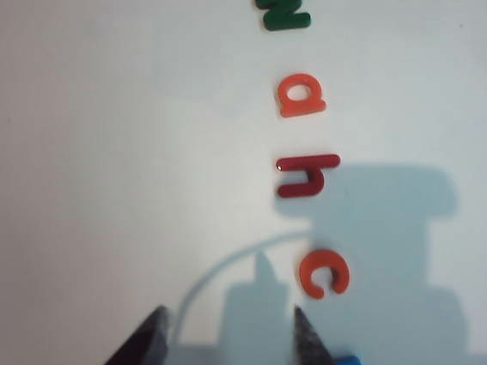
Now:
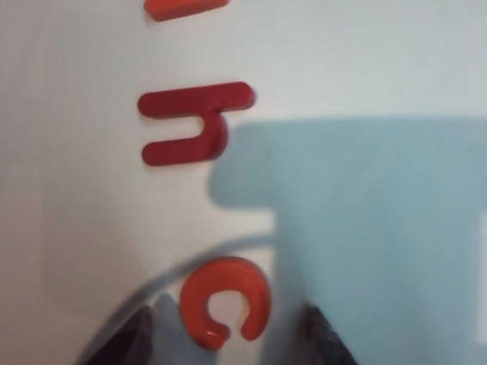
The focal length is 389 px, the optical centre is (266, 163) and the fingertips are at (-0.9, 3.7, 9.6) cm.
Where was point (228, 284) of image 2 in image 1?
[325, 263]
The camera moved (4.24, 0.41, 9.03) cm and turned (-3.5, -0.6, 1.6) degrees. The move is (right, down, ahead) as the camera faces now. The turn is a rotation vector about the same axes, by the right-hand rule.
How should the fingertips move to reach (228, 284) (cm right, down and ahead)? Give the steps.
In image 1: (325, 263)
Lens distortion: small
Without the rotation = (325, 263) rotated by (3.5, 0.6, -1.6) degrees = (331, 236)
Disparity in x = 331 - 228 = 103 px
Pixels from centre = 331 - 266 = 65 px
Depth = (focal length × move right - pixels from centre × move ahead) / disparity = (389 × 4.24 - 65 × 9.03) / 103 = (1649.36 - 586.95) / 103 = 1062.41 / 103 = 10.3 cm
Right of the camera = (x - centre x) × depth / focal length = (228 - 266) × 10.3 / 389 = -1.0 cm
Down from the camera = (y - centre y) × depth / focal length = (284 - 163) × 10.3 / 389 = 3.2 cm
From the fingertips = (right, down, depth) - fingertips = (-1.0, 3.2, 10.3) - (-0.9, 3.7, 9.6) = (-0.1, -0.5, 0.7) cm
Is that point where the fingertips would close? maybe
